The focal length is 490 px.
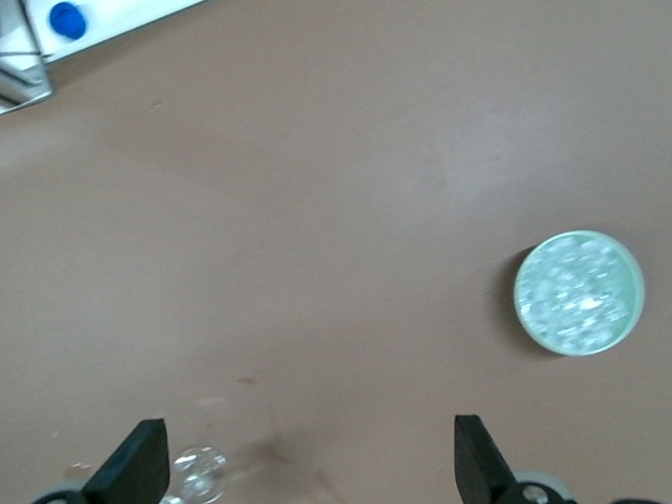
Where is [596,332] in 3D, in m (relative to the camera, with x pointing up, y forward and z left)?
(-0.089, 0.531, -0.288)

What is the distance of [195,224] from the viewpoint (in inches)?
23.67

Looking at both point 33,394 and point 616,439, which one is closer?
point 616,439

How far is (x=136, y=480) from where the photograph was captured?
0.415 feet

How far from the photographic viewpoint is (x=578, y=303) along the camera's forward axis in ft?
1.776

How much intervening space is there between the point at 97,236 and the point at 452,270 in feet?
1.447

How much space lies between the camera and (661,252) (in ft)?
1.861

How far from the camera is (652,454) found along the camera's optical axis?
1.871 ft

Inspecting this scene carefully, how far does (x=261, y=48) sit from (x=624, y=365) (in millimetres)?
582

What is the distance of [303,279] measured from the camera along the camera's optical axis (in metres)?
0.594

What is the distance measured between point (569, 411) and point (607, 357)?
0.259 feet

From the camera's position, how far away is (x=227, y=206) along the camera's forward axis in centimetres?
59.9

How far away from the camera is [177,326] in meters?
0.604

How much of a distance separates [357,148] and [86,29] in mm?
369

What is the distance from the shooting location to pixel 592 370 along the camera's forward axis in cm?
57.3

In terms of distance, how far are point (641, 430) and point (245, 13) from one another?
69.6 cm

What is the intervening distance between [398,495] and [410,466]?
0.038 m

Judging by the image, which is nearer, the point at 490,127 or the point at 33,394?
the point at 490,127

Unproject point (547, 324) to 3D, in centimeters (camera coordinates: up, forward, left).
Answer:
(-8.1, 53.6, -23.5)

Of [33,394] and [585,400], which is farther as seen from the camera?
[33,394]

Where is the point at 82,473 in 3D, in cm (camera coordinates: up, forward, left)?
(-27.8, 61.3, 31.9)
